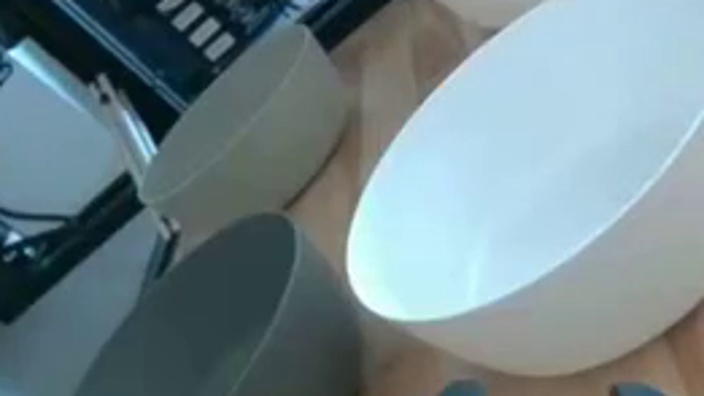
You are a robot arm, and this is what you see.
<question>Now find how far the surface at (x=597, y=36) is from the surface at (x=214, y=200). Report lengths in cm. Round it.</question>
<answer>Roughly 29 cm.</answer>
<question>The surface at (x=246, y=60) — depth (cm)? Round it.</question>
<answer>Roughly 66 cm.</answer>
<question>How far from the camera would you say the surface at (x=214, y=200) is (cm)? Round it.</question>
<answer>Roughly 56 cm.</answer>
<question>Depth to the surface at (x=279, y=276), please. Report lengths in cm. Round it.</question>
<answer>Roughly 44 cm.</answer>
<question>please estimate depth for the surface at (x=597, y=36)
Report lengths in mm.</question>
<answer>Roughly 351 mm.</answer>
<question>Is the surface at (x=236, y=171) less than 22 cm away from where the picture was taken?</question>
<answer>No.</answer>
